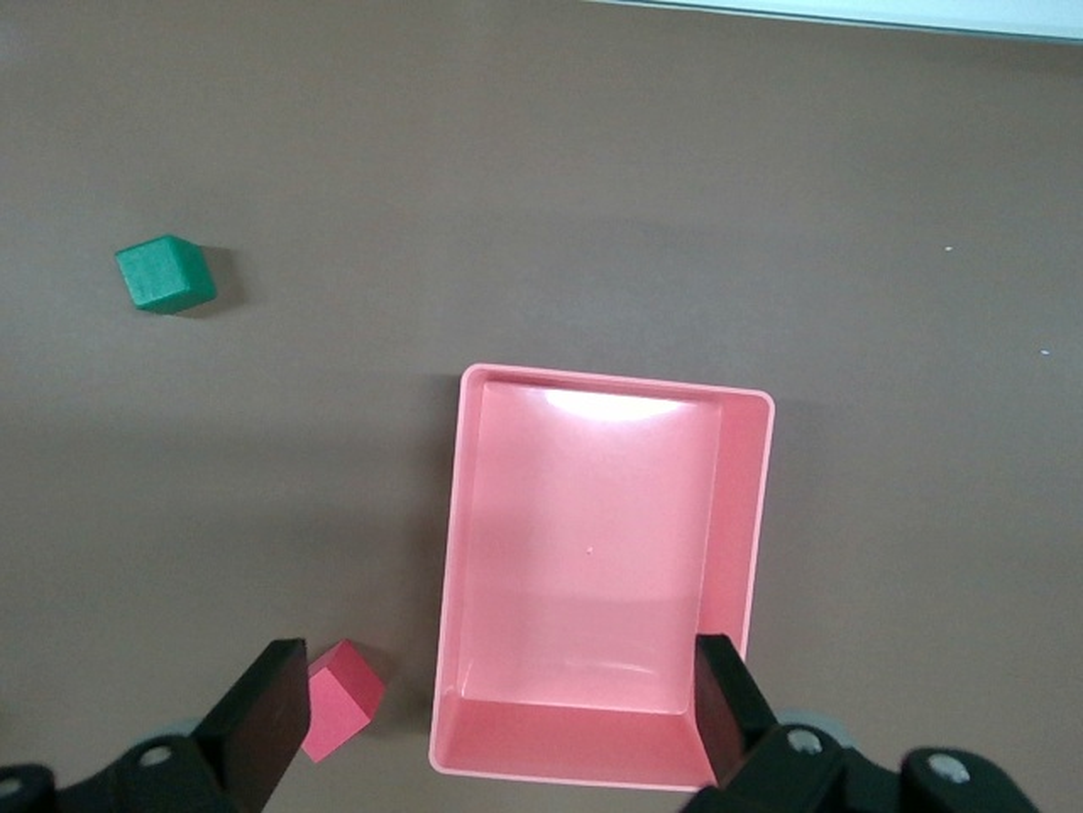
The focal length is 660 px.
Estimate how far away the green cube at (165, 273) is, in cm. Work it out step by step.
True size ≈ 6.2 cm
Edge pixels: (154, 239), (178, 311)
Size in pixels = sqrt((178 - 154)^2 + (311 - 239)^2) = 76 px
Depth = focal length * true size / size in pixels = 660 * 6.2 / 76 = 53.8 cm
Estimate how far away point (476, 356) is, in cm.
58.7
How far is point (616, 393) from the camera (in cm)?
59.0
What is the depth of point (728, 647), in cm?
13.9
